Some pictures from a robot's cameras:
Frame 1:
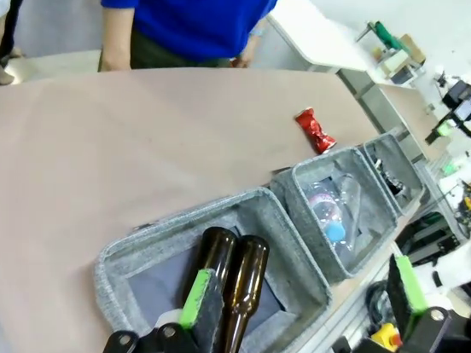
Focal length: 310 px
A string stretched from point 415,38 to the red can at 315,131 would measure 128 inches.
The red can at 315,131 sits 30 inches from the camera.
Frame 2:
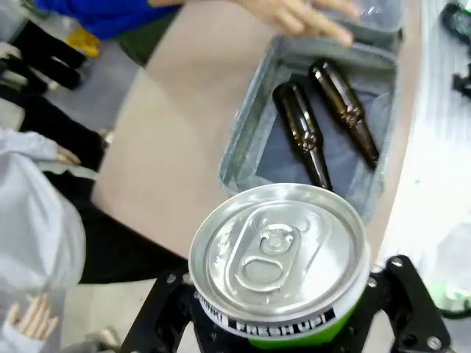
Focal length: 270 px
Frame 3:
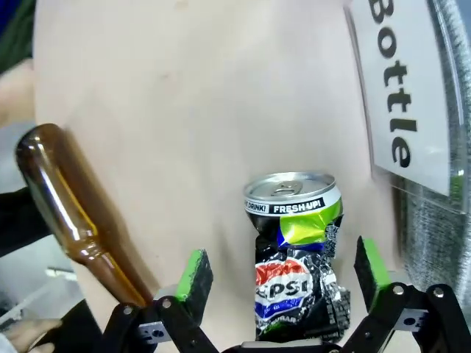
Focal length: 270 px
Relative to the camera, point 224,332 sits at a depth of 9 inches.
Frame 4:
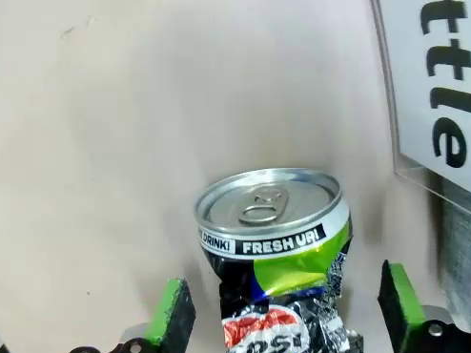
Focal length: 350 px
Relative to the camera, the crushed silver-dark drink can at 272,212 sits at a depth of 4 inches.
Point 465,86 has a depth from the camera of 3 inches.
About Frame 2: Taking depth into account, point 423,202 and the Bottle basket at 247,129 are 16 inches apart.
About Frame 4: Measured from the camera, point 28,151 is 7 inches away.
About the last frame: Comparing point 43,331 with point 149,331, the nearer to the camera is point 149,331.
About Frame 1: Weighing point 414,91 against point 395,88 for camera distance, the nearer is point 395,88.
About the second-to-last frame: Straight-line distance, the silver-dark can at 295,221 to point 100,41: 8 inches.
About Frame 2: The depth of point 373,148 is 15 inches.
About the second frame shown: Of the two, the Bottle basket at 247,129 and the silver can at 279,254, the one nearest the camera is the silver can.
